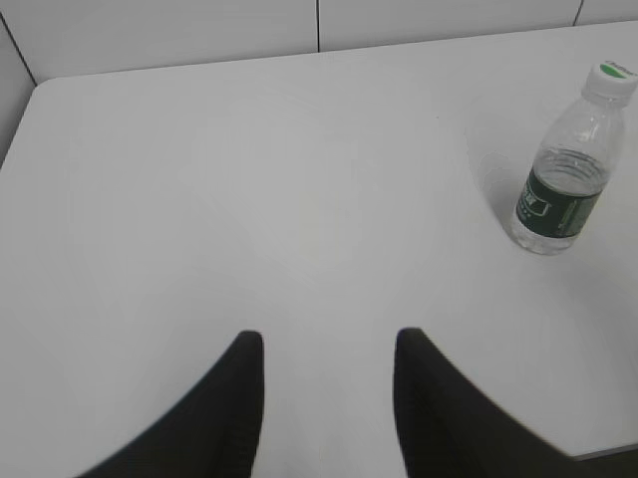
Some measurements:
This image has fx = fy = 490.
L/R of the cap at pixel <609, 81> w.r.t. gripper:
right
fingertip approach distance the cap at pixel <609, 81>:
0.24 meters
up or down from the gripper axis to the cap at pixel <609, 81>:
up
